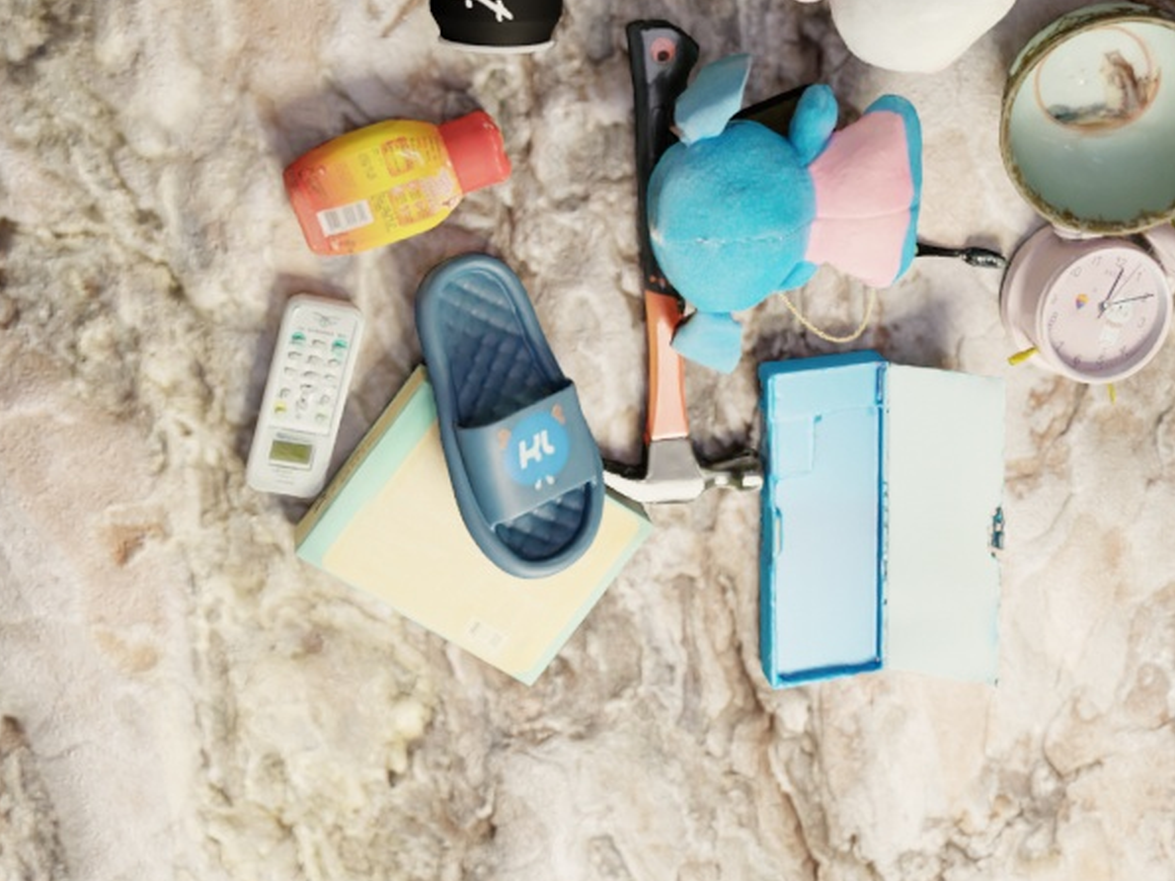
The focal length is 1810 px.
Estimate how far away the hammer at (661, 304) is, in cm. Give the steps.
Edge pixels: (683, 29), (683, 503)
Actual size parallel to the image plane ≈ 31.5 cm
Size in the image = 503 - 29 = 474 px
Distance = focal length · actual size / size in the image = 1810 · 31.5 / 474 = 120.3 cm
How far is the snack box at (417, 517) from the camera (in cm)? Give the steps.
Edge pixels: (350, 456), (592, 610)
Actual size parallel to the image plane ≈ 19.1 cm
Size in the image = √((592 - 350)² + (610 - 456)²) = 287 px
Distance = focal length · actual size / size in the image = 1810 · 19.1 / 287 = 120.5 cm
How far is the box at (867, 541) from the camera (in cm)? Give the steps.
Edge pixels: (871, 351), (871, 672)
Actual size parallel to the image plane ≈ 22.8 cm
Size in the image = 672 - 351 = 321 px
Distance = focal length · actual size / size in the image = 1810 · 22.8 / 321 = 128.6 cm
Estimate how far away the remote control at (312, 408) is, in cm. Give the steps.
Edge pixels: (328, 297), (280, 495)
Actual size parallel to the image plane ≈ 13.1 cm
Size in the image = √((328 - 280)² + (495 - 297)²) = 204 px
Distance = focal length · actual size / size in the image = 1810 · 13.1 / 204 = 116.2 cm
